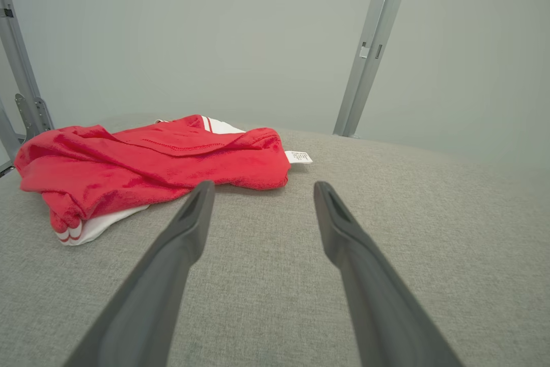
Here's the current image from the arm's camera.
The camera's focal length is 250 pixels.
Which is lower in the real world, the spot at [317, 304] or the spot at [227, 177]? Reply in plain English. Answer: It's the spot at [317, 304].
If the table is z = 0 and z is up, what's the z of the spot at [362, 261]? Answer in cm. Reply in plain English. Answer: Its height is 12.8 cm.
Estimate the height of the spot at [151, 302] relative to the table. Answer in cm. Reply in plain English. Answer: Its height is 12.5 cm.
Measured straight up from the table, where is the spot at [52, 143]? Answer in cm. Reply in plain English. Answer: Its height is 4.9 cm.
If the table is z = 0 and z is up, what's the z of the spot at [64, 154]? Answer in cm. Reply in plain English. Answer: It's 4.0 cm up.
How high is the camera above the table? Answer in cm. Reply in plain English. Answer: It's 18.7 cm up.
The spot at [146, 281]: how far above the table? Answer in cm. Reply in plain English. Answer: It's 12.6 cm up.
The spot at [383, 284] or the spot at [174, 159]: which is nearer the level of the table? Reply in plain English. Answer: It's the spot at [174, 159].
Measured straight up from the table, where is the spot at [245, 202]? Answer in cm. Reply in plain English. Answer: Its height is 0.0 cm.
